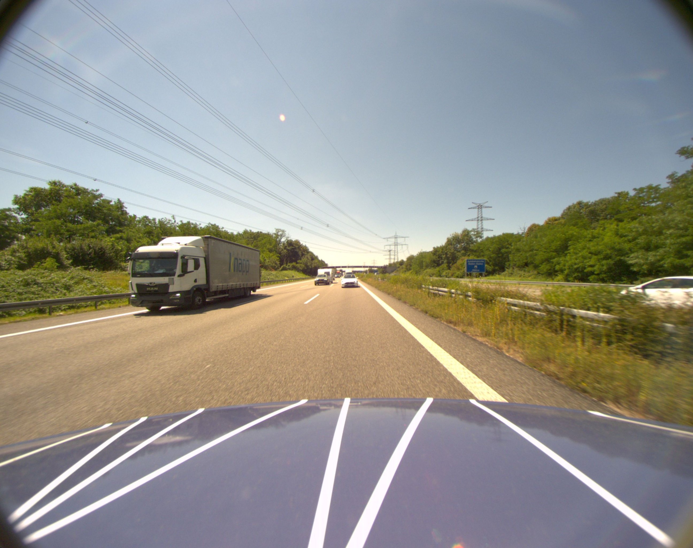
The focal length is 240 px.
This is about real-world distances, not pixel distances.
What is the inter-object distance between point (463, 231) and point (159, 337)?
227 feet

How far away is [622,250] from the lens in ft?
91.2

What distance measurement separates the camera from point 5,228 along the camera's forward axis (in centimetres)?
3234

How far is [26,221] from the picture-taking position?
3631 centimetres

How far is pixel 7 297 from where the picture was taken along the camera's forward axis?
38.8 feet

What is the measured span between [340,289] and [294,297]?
8.36 meters

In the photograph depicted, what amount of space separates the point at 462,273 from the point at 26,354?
61.6m

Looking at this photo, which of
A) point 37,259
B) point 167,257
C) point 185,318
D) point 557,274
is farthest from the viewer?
point 557,274

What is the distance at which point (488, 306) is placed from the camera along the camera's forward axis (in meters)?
7.09

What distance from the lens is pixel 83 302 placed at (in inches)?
485

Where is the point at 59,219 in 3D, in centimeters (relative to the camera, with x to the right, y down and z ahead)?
(-4189, -834, 3537)

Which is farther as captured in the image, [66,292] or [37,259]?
[37,259]

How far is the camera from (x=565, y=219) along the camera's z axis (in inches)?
2195

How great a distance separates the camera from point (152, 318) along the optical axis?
10255mm

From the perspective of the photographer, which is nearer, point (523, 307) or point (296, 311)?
point (523, 307)

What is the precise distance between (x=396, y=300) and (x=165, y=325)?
1091cm

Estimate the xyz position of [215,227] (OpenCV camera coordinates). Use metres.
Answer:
(-32.92, -12.27, 60.38)

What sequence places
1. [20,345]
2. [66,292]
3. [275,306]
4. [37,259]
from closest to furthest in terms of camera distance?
[20,345] → [275,306] → [66,292] → [37,259]

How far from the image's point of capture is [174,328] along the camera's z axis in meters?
8.06

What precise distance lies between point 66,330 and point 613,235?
4735 cm

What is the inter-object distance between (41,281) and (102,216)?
34.4 metres

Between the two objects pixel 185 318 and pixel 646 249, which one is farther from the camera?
pixel 646 249

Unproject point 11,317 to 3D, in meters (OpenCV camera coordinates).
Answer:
(-15.20, 1.85, 10.98)
